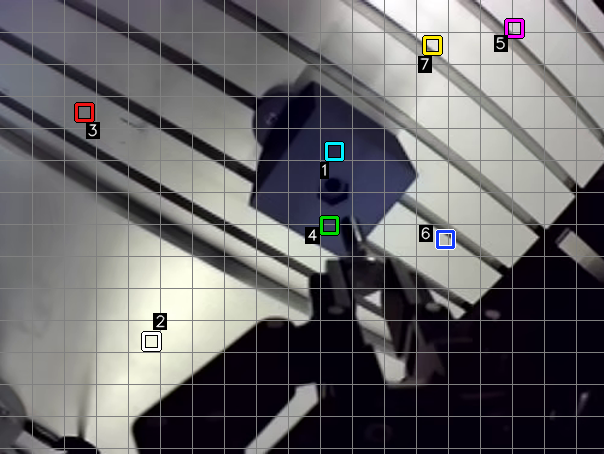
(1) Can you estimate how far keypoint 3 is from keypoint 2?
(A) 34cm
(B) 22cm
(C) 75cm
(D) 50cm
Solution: (B) 22cm
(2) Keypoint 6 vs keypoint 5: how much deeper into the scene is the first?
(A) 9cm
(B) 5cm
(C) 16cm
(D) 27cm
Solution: (A) 9cm
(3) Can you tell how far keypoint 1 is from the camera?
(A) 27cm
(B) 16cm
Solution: (A) 27cm
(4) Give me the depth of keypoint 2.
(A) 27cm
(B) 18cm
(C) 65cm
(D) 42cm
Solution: (D) 42cm
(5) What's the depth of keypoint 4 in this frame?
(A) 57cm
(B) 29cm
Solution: (B) 29cm
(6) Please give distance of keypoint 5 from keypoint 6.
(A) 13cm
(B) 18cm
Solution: (B) 18cm
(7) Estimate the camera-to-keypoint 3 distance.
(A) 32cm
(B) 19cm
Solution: (A) 32cm
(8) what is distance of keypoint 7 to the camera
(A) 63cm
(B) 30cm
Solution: (B) 30cm
